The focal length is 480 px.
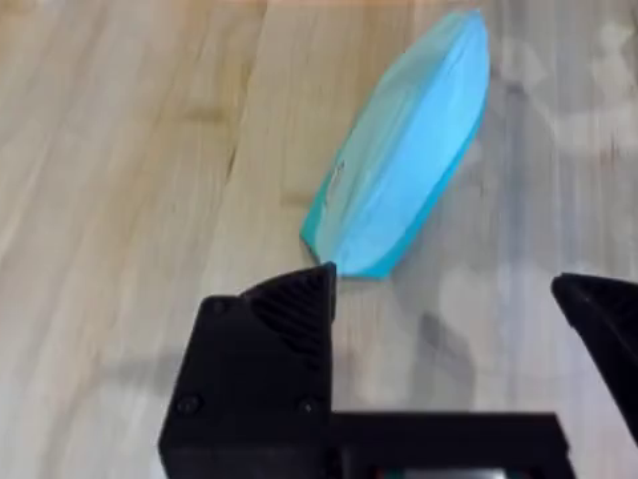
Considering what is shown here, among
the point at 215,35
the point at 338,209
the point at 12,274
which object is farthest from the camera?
the point at 215,35

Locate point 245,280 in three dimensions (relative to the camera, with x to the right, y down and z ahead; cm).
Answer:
(-5.5, 3.0, 36.5)

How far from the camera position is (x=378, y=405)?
34.5 centimetres

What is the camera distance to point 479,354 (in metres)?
0.365

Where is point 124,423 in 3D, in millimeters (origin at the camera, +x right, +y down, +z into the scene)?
(-129, 122, 325)

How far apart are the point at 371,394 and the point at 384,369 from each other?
21mm

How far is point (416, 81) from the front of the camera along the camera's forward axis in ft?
1.080

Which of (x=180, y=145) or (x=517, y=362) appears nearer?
(x=517, y=362)

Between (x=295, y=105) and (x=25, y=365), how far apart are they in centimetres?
28.1

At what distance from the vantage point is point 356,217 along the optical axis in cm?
30.3

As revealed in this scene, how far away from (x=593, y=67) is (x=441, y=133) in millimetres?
255

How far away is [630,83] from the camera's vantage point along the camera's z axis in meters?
0.472

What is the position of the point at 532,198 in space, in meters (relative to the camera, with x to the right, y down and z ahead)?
(0.186, -0.035, 0.414)

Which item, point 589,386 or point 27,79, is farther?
point 27,79

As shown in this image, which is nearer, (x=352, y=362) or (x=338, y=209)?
(x=338, y=209)

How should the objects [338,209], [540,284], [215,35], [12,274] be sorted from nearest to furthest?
[338,209] → [12,274] → [540,284] → [215,35]

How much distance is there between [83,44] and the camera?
16.64 inches

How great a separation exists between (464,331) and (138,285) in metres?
0.246

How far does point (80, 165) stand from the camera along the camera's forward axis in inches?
15.10

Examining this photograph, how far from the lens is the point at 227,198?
38.6 centimetres

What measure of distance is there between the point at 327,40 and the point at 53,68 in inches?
9.23

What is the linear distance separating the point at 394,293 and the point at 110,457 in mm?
224

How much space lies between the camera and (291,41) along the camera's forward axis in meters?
0.446
